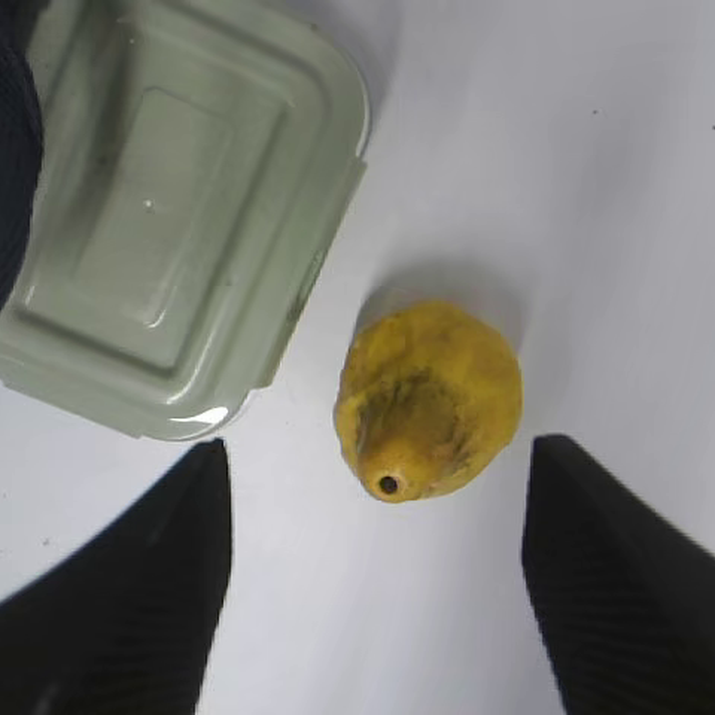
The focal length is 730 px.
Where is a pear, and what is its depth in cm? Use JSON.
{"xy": [429, 399], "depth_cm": 23.2}
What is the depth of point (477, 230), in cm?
28.9
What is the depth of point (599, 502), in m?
0.095
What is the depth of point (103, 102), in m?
0.219
